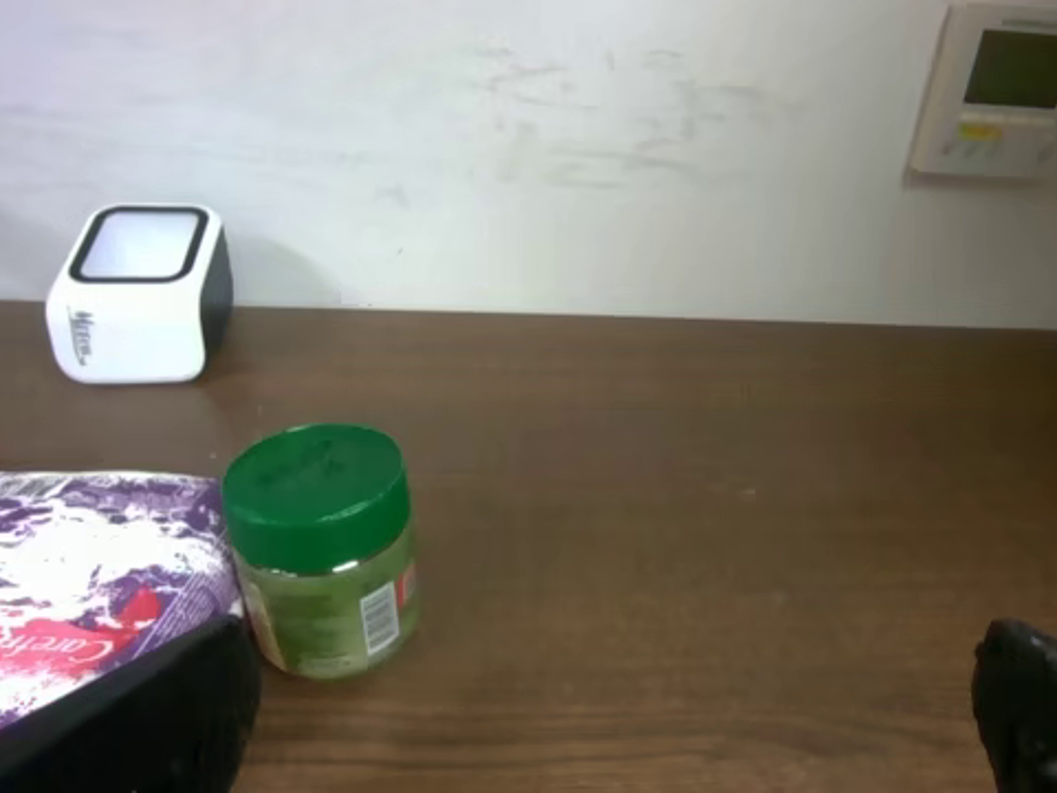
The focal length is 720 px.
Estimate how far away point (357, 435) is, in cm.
29.2
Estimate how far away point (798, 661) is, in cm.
31.4
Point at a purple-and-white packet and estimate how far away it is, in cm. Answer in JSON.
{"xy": [69, 562], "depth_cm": 25.3}
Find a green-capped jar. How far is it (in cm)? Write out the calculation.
Position in the image: (318, 483)
Opposite edges: (302, 429), (350, 673)
Span in pixels = √((350 − 302)² + (673 − 429)²) = 249 px
Real span ≈ 10.0 cm
Depth = focal length × real span ÷ span in pixels = 720 × 10.0 ÷ 249 = 28.9 cm
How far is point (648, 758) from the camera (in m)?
0.268
